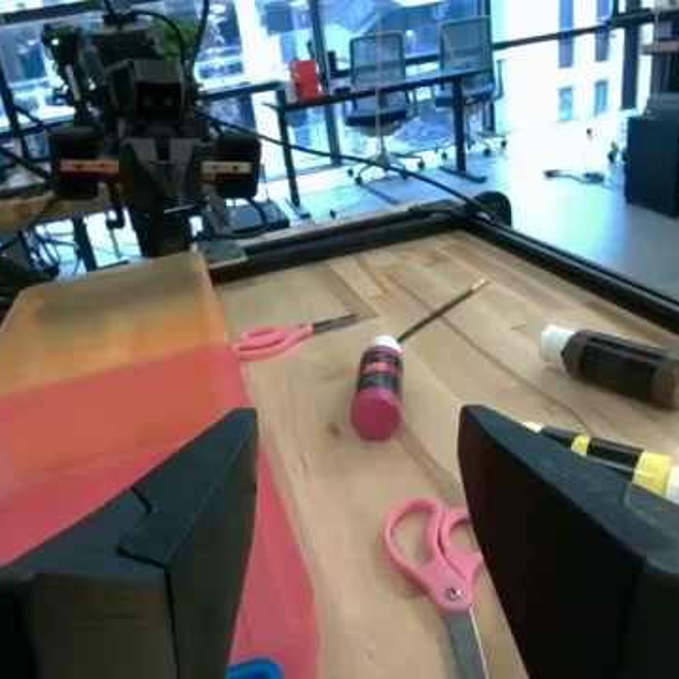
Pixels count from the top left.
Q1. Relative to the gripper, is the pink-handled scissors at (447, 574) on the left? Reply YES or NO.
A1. NO

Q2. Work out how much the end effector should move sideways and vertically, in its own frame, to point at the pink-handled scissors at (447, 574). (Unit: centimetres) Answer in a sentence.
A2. To line the gripper up with the pink-handled scissors at (447, 574) in its own frame, it should move 5.3 centimetres right and 15.3 centimetres down.

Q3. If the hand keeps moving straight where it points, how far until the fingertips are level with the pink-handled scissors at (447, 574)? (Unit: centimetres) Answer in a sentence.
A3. The approach depth from the fingertips to the pink-handled scissors at (447, 574) is about 13.8 centimetres.

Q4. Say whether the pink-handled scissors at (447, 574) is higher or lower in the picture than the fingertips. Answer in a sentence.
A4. The pink-handled scissors at (447, 574) is lower in the picture.

